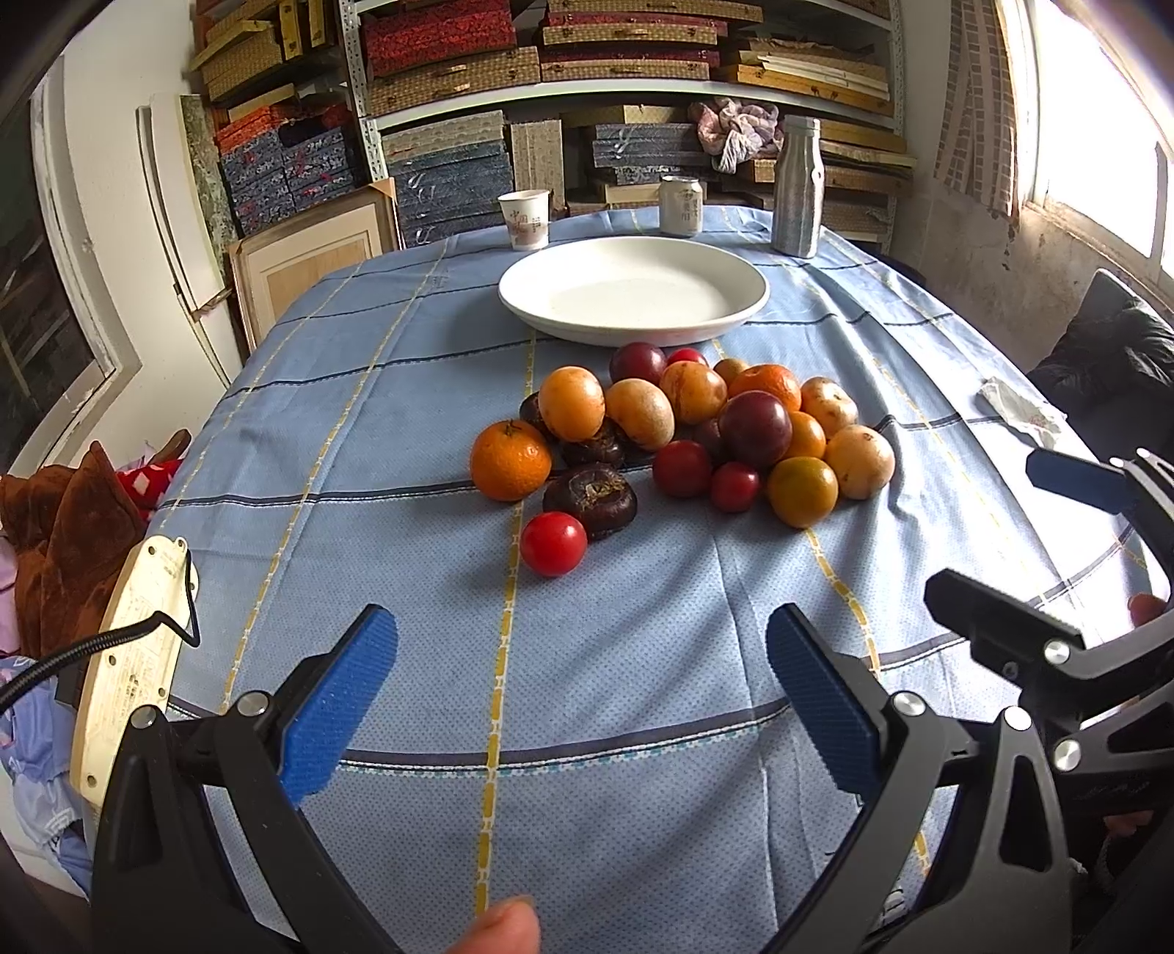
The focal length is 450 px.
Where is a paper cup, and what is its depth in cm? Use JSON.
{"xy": [527, 210], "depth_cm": 54.3}
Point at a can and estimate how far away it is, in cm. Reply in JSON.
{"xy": [682, 197], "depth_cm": 54.3}
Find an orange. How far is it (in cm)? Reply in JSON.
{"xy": [511, 455], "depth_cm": 23.7}
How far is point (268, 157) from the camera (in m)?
0.977
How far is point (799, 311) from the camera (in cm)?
40.4
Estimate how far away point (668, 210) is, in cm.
56.8
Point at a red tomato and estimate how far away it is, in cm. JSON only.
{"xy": [552, 541], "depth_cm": 20.3}
